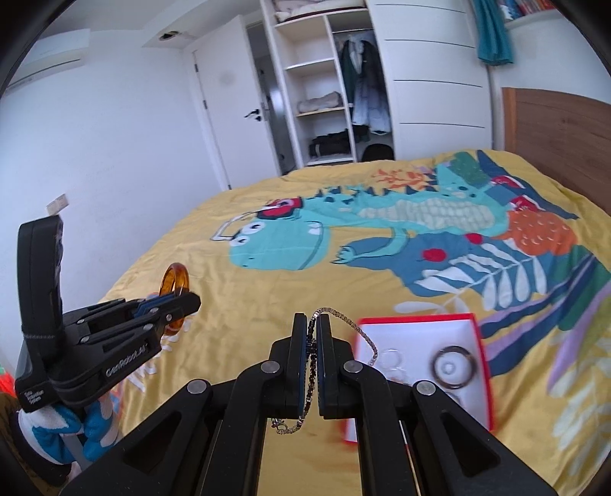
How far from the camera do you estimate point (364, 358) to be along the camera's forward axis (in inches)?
13.83

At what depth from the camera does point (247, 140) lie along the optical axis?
186.1cm

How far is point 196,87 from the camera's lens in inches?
68.74

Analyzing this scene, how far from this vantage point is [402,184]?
867 millimetres

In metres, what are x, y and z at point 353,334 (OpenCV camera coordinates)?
(0.074, 0.129, 0.393)

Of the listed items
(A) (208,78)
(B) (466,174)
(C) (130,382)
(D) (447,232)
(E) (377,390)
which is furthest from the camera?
(A) (208,78)

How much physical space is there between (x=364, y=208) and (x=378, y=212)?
0.214ft

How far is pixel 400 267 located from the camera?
1.618 ft

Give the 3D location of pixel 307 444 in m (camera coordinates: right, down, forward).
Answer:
(-0.005, 0.255, 0.254)

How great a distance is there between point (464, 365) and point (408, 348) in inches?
4.04

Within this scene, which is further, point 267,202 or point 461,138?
point 461,138

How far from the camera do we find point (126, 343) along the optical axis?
9.6 centimetres

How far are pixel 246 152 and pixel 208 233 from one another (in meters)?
1.415

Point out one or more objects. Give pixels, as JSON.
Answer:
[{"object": "silver chain", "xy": [353, 327]}]

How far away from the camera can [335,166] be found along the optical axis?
1.184 meters

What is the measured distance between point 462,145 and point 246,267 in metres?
1.534

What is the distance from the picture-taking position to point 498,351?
274 mm

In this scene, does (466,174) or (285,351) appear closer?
(285,351)
